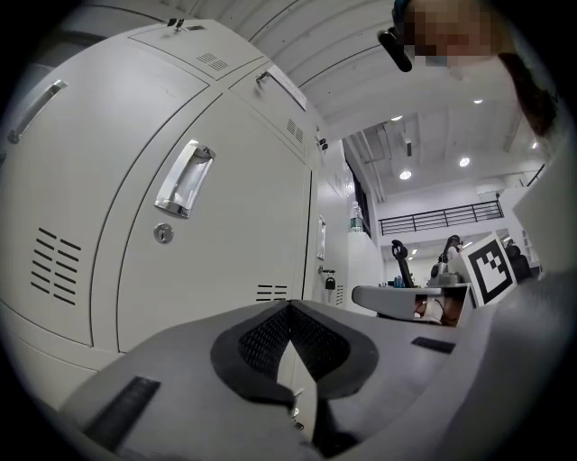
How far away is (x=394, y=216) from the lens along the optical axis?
506.0 centimetres

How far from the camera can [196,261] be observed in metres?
0.14

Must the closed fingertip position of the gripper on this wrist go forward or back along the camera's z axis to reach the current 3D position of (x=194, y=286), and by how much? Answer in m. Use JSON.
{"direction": "forward", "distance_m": 0.024}

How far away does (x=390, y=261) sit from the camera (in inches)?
195.84

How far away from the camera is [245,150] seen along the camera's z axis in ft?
0.71

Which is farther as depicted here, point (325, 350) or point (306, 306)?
point (306, 306)

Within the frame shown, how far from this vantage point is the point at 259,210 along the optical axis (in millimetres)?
223

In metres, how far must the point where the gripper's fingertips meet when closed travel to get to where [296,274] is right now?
0.16

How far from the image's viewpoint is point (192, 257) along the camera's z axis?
0.454 feet

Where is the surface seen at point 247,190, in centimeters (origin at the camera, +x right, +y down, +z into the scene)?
(-6.7, -6.5, 21.0)

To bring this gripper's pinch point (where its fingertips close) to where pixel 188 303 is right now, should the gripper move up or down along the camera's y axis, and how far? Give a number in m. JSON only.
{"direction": "down", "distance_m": 0.032}

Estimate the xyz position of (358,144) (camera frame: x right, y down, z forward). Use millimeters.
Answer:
(2208, -2739, 3623)

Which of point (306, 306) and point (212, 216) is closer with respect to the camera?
point (306, 306)

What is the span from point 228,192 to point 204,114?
142 mm

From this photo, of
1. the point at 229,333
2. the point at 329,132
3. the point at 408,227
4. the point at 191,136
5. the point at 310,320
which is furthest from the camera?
the point at 408,227

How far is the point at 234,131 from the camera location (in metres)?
0.20

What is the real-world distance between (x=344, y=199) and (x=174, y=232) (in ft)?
2.03

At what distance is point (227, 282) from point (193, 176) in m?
0.15

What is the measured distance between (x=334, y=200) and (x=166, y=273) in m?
0.51

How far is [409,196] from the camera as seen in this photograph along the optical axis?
4750mm

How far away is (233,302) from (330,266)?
298 millimetres

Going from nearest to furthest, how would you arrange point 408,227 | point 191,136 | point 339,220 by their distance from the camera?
point 191,136
point 339,220
point 408,227

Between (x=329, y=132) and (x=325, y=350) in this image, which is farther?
(x=329, y=132)

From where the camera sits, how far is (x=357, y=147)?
3.71 metres

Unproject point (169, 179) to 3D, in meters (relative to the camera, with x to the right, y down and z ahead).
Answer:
(-0.142, -0.060, 0.125)

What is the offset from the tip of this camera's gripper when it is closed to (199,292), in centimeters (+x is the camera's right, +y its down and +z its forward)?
(-11.5, 2.1, 2.8)

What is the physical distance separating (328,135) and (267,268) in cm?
70.9
